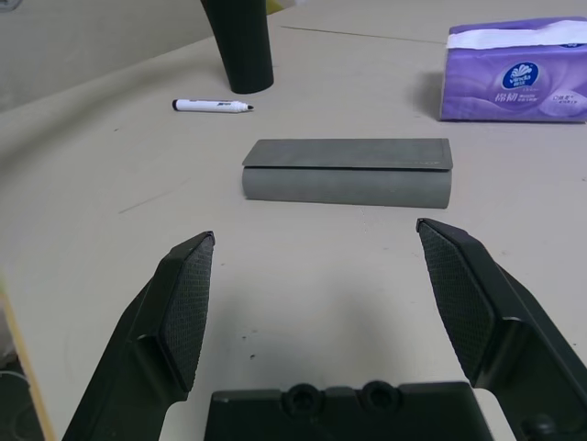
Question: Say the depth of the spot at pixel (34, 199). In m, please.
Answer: 0.339 m

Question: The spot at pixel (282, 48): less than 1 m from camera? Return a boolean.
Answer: True

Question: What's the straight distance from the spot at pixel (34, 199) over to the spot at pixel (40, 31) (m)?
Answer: 0.805 m

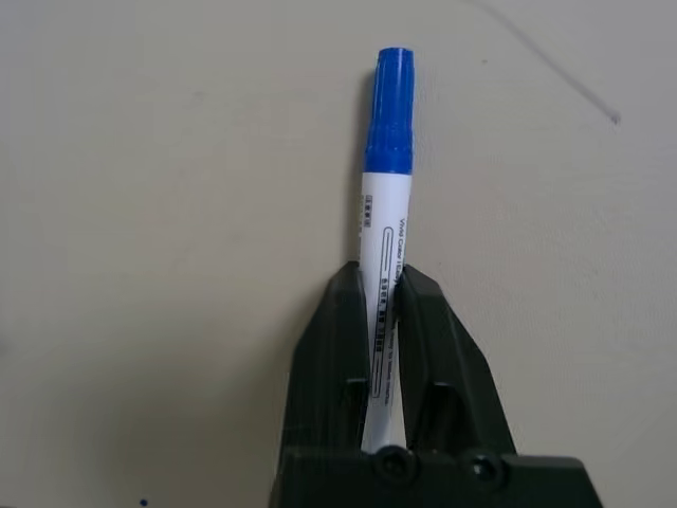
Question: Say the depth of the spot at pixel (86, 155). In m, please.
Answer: 0.129 m

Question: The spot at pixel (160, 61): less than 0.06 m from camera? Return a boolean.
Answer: False

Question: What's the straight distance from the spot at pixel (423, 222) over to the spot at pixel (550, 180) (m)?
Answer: 0.039 m

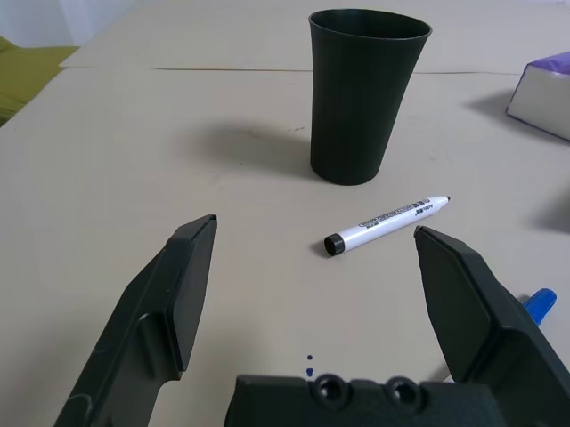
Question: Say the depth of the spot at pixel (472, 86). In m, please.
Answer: 0.461 m

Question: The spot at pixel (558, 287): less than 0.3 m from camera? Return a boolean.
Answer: True

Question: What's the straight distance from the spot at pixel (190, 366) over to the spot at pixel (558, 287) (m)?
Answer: 0.238 m

